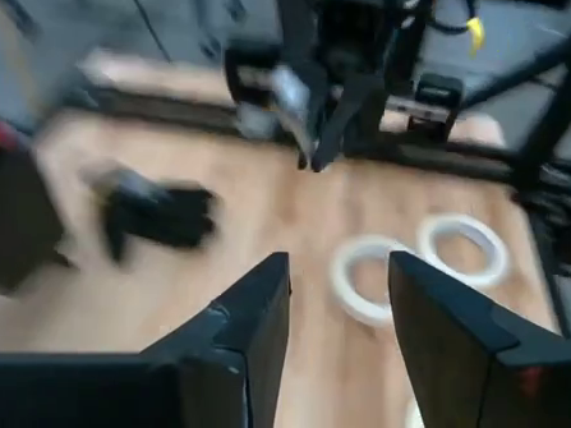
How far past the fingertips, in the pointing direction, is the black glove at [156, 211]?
about 362mm

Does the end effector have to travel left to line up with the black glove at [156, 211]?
yes

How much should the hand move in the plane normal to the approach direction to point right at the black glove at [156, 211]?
190mm left, 123mm down

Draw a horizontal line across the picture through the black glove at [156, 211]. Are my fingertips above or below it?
below

